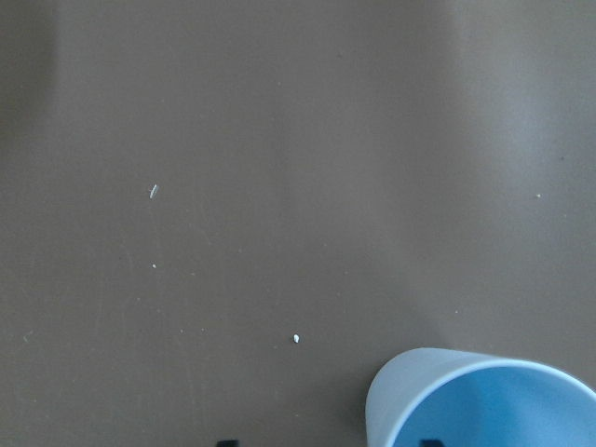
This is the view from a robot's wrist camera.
From the camera, how far is the point at <128, 245>?
=> 212 mm.
The point at <310, 289> is how far from the camera?
=> 210 mm.
Depth estimate for the point at <251, 239>, please.
=> 213 mm.
